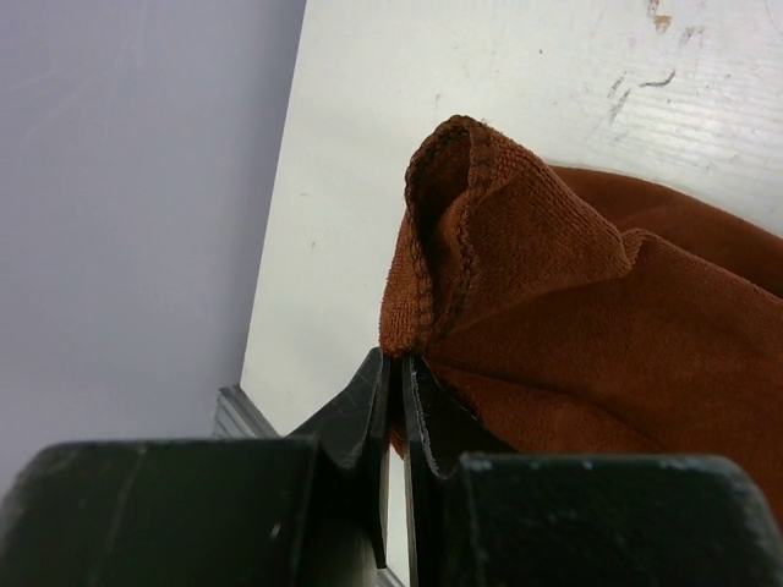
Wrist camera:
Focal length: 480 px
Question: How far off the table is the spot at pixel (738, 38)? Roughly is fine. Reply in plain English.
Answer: It's 0 inches up.

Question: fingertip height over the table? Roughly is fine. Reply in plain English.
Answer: I'd estimate 7 inches.

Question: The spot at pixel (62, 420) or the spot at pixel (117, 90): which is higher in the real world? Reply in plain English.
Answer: The spot at pixel (62, 420) is higher.

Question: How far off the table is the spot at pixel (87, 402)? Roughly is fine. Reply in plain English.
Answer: Its height is 6 inches.

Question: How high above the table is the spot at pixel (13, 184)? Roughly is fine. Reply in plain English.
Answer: It's 8 inches up.

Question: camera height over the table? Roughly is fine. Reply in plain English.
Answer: It's 11 inches up.

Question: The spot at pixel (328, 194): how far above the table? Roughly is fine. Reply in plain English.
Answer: Its height is 0 inches.

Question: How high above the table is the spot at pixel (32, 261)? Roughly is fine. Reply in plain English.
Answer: It's 8 inches up.

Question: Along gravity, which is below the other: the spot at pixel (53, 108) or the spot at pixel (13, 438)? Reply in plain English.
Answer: It's the spot at pixel (53, 108).

